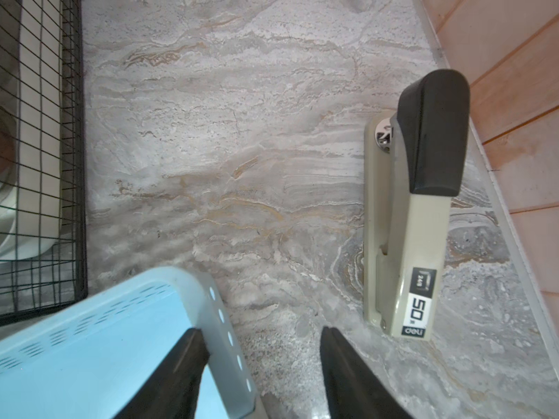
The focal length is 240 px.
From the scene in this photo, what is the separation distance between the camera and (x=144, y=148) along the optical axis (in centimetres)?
19.6

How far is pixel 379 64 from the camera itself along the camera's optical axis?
211mm

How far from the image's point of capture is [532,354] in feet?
0.59

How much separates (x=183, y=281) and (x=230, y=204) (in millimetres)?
91

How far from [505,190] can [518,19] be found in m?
0.13

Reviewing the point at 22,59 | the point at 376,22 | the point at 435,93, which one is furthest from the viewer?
the point at 376,22

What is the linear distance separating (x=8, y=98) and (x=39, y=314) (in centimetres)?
14.7

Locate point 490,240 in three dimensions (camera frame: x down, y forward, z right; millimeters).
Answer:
(22, 189, 160)

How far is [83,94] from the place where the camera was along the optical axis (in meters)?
0.20

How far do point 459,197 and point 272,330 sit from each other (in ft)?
0.57

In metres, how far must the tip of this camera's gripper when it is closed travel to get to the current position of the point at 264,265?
0.09

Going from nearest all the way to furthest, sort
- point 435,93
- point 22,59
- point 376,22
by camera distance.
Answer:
point 435,93
point 22,59
point 376,22

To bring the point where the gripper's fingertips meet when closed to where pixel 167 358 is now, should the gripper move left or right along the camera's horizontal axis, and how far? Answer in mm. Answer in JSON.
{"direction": "left", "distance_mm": 31}

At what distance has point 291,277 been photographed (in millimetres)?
183

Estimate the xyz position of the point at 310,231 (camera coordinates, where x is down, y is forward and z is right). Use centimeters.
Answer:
(1.6, 18.8, 2.4)

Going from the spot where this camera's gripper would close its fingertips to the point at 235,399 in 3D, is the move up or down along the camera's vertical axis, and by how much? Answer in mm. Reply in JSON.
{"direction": "down", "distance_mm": 20}

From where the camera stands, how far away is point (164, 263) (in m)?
0.18

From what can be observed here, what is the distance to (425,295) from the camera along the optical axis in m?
0.14

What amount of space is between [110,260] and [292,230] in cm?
14.7

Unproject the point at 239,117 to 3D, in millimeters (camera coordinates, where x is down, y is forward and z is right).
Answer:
(-74, 201, -36)

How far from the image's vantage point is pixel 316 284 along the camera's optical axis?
18.2cm

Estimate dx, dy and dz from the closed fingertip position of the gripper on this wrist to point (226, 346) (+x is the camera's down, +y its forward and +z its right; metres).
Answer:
(0.004, 0.001, -0.017)

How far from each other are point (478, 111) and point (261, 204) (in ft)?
0.74

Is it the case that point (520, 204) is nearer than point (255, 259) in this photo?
No

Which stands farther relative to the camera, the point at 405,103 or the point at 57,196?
the point at 57,196

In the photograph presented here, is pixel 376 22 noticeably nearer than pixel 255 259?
No

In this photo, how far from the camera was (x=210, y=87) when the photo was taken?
0.673 ft
